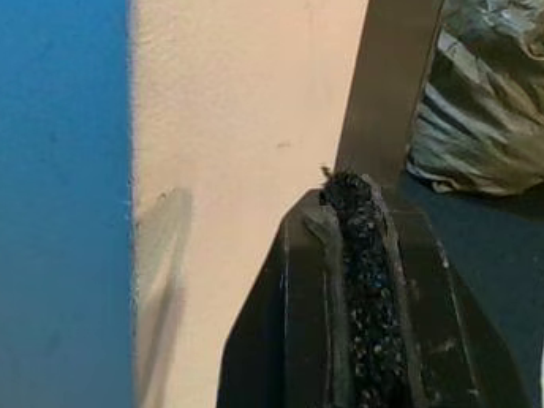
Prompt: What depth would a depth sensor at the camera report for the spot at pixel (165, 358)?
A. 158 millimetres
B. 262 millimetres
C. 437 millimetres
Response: A

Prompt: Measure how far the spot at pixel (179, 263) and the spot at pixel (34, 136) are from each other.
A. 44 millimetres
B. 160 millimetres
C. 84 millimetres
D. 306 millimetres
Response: A

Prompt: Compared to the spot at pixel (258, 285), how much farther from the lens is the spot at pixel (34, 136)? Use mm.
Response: 32 millimetres

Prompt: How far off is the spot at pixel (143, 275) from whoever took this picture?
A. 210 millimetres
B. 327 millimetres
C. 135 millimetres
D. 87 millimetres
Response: C

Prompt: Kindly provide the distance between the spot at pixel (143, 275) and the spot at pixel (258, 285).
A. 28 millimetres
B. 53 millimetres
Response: B

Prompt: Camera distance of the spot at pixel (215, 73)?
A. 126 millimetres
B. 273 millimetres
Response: A

